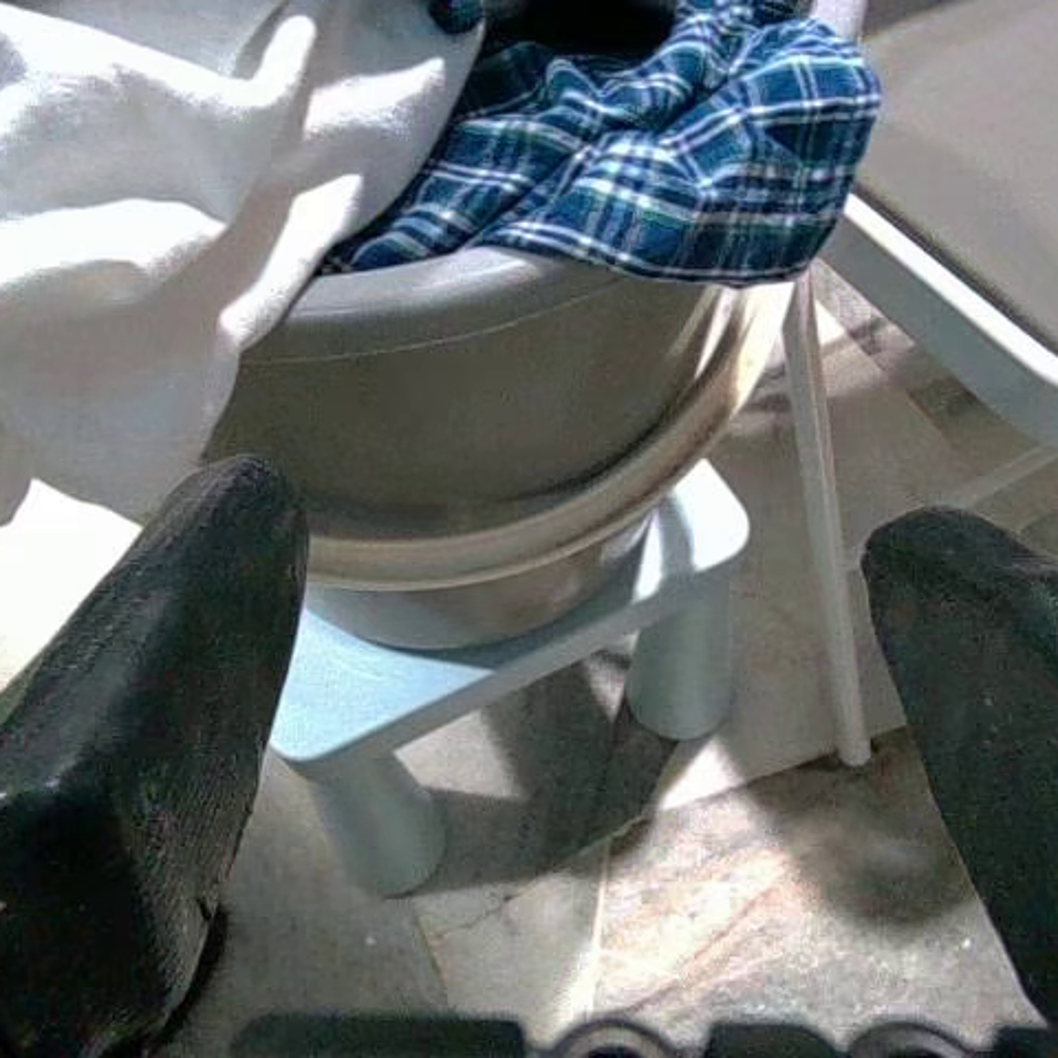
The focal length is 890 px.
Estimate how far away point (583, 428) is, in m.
0.29
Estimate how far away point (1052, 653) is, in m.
0.07
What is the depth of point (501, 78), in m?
0.23
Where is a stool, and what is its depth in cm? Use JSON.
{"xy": [358, 699], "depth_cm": 47.2}
